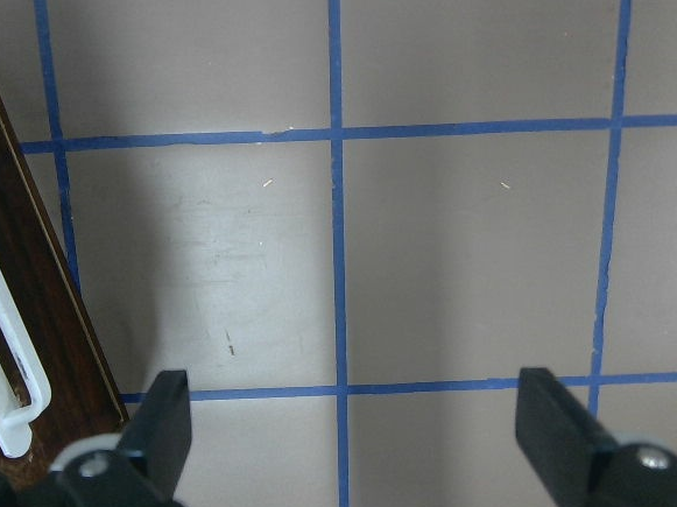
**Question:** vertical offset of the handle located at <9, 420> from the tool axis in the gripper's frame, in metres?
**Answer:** 0.101 down

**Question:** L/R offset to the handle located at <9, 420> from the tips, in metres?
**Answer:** 0.202 left

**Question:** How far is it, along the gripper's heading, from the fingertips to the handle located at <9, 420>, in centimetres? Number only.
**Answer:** 15.4

